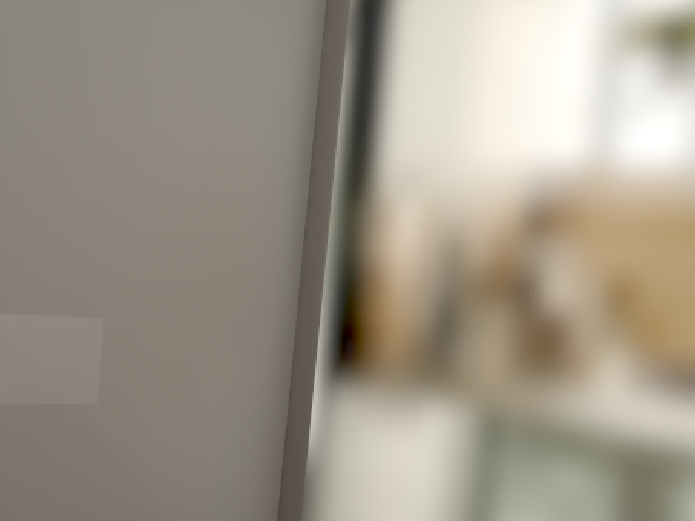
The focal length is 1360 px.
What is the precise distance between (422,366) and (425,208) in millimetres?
549

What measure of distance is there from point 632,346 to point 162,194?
5.57 ft

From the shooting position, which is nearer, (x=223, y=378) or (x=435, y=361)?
(x=435, y=361)

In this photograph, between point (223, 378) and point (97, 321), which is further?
point (223, 378)

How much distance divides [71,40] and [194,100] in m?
0.54

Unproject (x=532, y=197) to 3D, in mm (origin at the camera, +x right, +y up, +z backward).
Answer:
(590, 201, -4440)

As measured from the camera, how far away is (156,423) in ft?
15.7

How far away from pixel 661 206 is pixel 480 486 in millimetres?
1092

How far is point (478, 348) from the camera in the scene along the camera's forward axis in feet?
14.9

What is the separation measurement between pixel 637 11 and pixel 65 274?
2003 millimetres

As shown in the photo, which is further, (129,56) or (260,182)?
(260,182)

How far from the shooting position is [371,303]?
492 cm

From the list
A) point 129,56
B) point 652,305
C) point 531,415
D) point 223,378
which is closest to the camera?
point 652,305

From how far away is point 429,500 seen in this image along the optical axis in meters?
4.64

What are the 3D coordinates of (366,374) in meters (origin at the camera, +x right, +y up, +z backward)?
(0.07, -0.41, -4.91)

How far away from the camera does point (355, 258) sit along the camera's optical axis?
5.00 m

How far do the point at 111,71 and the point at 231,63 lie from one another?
53 centimetres

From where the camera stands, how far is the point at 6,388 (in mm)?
4373

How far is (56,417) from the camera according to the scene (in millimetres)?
4506

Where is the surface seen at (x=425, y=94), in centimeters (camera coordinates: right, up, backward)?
(27, 58, -482)

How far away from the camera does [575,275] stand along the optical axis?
4295 mm

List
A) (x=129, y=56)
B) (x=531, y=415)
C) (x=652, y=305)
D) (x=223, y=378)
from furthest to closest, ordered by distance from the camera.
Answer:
(x=223, y=378)
(x=129, y=56)
(x=531, y=415)
(x=652, y=305)

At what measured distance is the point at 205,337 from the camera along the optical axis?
194 inches
